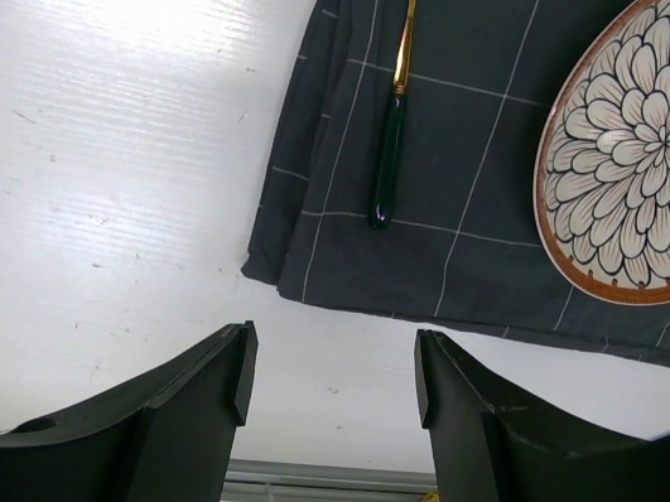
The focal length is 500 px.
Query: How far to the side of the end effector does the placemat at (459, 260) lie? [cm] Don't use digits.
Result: right by eight centimetres
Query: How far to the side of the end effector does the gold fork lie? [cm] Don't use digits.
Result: right by two centimetres
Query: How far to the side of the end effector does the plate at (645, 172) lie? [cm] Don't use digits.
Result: right by twenty centimetres
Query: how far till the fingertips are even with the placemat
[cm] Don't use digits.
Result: fifteen centimetres
